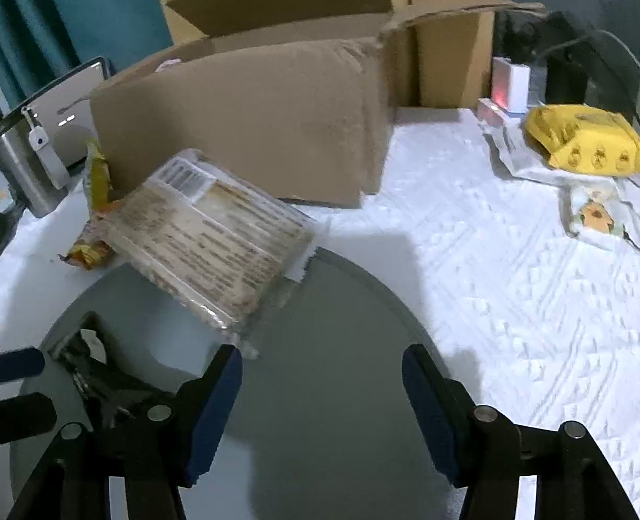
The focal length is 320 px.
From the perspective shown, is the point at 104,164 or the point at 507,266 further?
the point at 104,164

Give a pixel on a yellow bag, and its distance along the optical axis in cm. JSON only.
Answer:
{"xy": [588, 135], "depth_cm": 18.0}

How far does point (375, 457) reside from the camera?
126 millimetres

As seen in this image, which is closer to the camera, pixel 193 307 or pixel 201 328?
pixel 193 307

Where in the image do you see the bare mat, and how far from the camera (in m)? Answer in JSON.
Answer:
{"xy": [326, 319], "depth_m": 0.181}

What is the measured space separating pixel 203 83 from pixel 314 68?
0.08 m

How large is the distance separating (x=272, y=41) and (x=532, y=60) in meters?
0.33

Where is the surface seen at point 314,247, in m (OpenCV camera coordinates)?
(-0.003, -0.008, 0.205)

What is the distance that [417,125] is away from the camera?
1.094 ft

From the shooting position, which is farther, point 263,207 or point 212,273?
point 263,207

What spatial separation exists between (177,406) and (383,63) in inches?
9.32

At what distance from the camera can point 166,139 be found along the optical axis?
0.23 metres

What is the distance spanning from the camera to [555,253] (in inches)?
7.21

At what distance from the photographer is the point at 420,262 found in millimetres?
201

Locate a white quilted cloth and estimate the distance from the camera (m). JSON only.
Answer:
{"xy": [536, 289], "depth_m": 0.169}

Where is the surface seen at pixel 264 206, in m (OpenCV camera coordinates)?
(-0.036, -0.034, 0.203)

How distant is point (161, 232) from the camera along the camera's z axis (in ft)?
0.58

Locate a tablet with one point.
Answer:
(63, 105)

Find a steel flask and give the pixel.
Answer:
(23,167)

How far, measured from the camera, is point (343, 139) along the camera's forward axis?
0.653 feet

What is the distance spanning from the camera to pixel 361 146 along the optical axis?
20.1 cm

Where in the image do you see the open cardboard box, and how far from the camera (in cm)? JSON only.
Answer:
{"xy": [243, 114], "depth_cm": 20.4}

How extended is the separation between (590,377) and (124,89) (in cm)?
38.7
